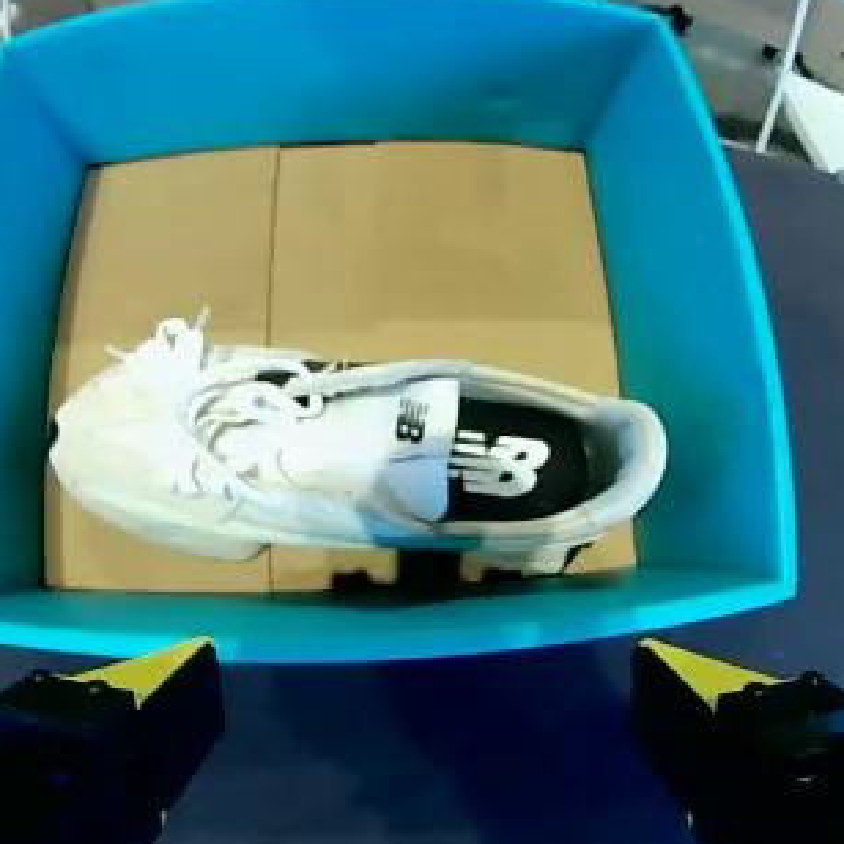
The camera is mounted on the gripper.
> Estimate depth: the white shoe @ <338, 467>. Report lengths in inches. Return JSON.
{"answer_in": 8.5}
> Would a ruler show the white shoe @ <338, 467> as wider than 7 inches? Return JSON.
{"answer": false}
